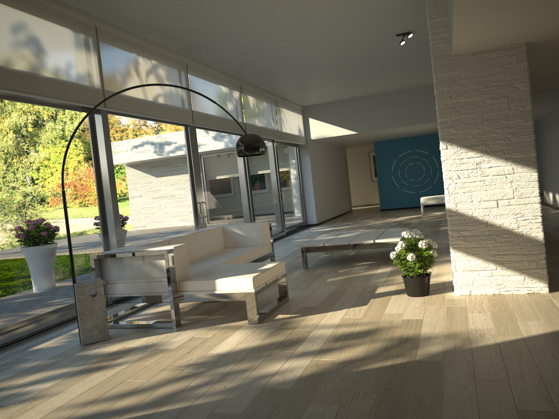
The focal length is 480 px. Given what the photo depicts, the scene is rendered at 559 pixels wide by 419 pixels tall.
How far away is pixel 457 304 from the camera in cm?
375

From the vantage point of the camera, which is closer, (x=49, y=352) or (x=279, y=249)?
(x=49, y=352)

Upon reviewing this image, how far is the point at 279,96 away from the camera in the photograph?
10557mm

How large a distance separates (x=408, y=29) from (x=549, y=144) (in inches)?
212

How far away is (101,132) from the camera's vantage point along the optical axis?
16.9 ft

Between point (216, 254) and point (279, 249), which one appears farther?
point (279, 249)

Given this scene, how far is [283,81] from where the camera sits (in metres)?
9.10

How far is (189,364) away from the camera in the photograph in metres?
3.05

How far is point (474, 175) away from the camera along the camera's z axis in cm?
390

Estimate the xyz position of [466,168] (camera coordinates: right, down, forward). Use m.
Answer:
(1.51, -0.28, 3.92)

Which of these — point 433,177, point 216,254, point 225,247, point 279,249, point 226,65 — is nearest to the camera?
point 216,254

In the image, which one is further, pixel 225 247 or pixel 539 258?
pixel 225 247

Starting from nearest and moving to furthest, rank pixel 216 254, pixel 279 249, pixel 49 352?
pixel 49 352, pixel 216 254, pixel 279 249

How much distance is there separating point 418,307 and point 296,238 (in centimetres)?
610

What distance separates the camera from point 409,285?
13.5ft

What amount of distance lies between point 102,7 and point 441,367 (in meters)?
4.53

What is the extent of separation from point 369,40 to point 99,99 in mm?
3957

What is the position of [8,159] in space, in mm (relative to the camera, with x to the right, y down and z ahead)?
(-2324, -380, 4151)

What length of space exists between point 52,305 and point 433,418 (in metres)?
3.64

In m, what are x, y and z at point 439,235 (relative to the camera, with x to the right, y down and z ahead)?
(2.63, 0.53, 7.94)

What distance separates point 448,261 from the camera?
18.3 feet

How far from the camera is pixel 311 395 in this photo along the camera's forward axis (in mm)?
2396

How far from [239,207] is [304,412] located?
621 cm
